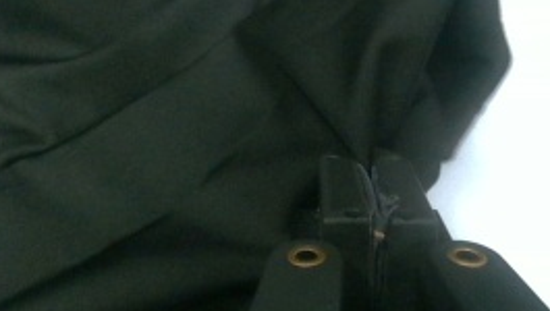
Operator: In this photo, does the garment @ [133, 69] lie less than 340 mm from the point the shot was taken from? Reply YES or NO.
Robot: YES
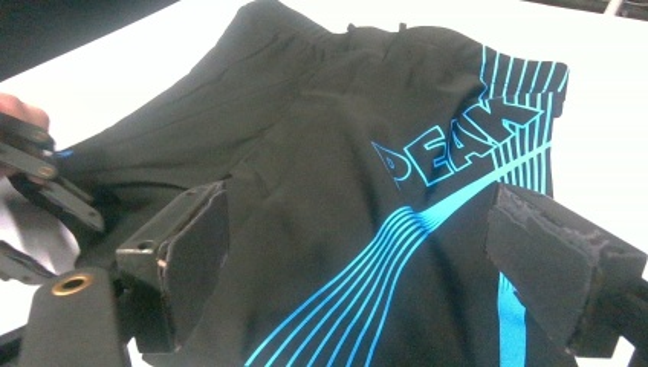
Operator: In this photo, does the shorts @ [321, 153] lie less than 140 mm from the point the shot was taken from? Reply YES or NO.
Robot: NO
